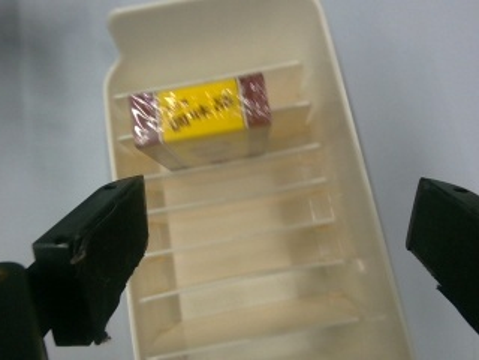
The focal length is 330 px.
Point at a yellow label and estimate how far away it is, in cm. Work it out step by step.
Position in the image: (199, 108)
Endpoints: (161, 117), (239, 104)
Size in the image = √((239 − 161)² + (117 − 104)²) = 79 px
Actual size ≈ 3.3 cm
Distance from the camera = focal length × actual size / size in the image = 330 × 3.3 / 79 = 13.8 cm
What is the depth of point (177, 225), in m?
0.252
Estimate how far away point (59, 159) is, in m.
0.267
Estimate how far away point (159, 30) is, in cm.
20.0
